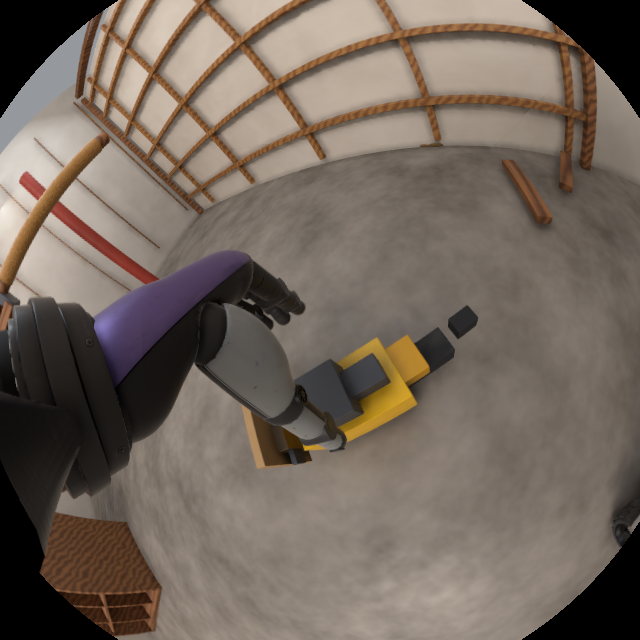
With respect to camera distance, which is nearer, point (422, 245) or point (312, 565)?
point (312, 565)

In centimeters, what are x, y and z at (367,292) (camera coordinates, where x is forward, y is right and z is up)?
(63.2, 13.4, 7.8)

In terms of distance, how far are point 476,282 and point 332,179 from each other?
936 millimetres

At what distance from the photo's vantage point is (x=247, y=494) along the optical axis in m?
0.502

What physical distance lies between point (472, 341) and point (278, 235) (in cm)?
91.1

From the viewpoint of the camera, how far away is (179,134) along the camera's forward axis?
118.6 centimetres

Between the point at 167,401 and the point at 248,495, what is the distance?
64.4cm

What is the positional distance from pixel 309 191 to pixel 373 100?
0.623 m

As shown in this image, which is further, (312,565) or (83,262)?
(83,262)

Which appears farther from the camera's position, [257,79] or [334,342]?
[257,79]

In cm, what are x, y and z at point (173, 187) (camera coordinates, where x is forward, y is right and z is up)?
(181.1, -158.2, 143.1)

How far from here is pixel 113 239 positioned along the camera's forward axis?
1.534 metres

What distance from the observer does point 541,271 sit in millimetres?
390

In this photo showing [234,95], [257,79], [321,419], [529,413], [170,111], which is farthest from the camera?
[170,111]

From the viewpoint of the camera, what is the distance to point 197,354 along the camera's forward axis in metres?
0.113

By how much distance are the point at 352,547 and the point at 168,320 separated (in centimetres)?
58.5

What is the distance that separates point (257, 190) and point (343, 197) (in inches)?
38.74

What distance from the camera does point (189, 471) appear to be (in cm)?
63.3

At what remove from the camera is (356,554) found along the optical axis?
1.028 feet

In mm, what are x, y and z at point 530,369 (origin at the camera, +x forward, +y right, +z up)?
(334, 454, -107)

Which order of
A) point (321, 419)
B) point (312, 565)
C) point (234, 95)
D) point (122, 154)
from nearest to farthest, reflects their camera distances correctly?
point (321, 419), point (312, 565), point (234, 95), point (122, 154)

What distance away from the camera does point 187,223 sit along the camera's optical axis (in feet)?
7.215

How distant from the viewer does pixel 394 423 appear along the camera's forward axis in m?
0.441
